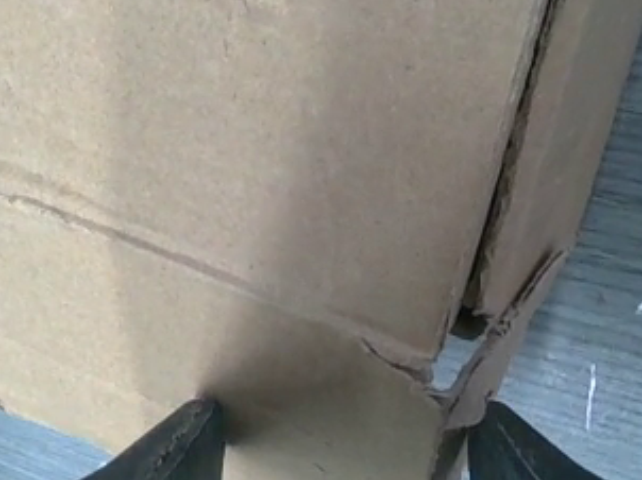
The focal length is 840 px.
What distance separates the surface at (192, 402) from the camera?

14 cm

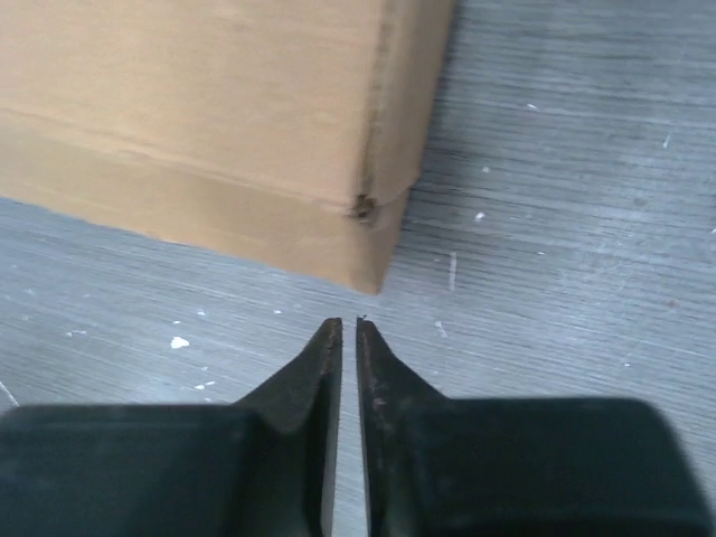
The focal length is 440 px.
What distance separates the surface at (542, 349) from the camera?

18 cm

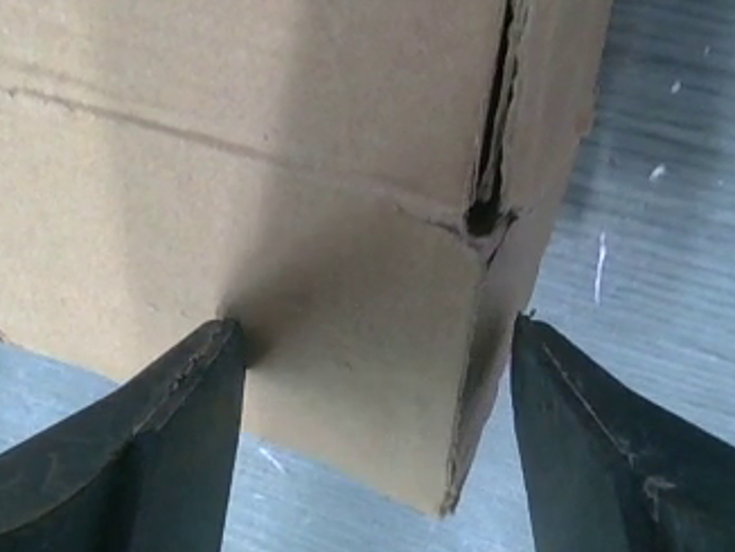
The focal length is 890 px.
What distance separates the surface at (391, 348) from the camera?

13 cm

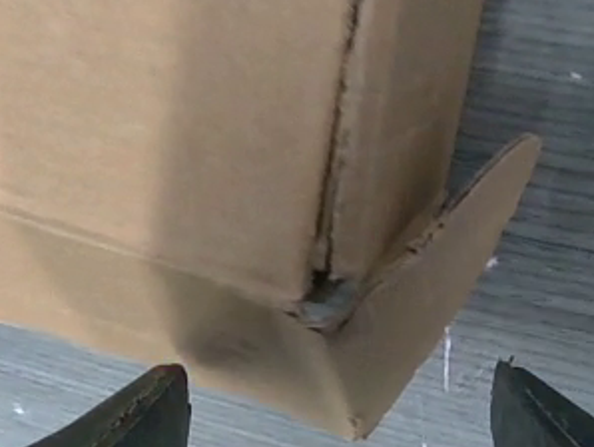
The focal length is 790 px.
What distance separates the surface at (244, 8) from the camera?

11 cm

